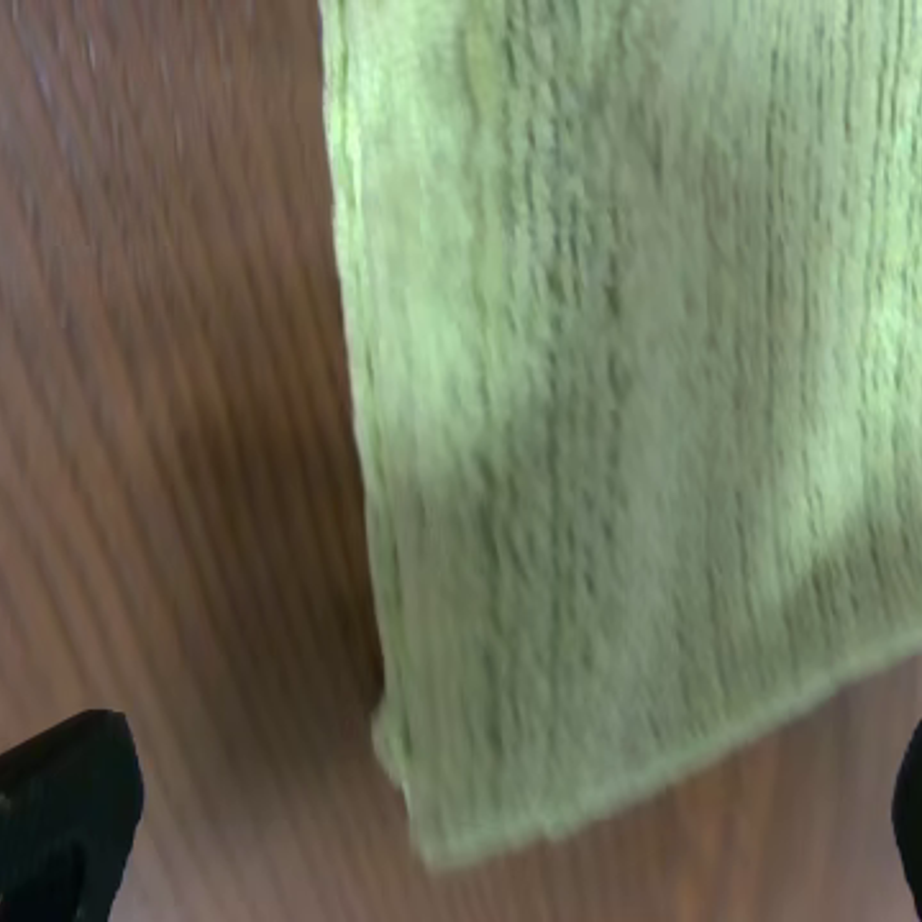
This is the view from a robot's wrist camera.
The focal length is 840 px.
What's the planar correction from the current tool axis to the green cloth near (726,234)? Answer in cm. 3.6 right; 4.6 up
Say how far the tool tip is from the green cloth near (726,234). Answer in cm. 9.0
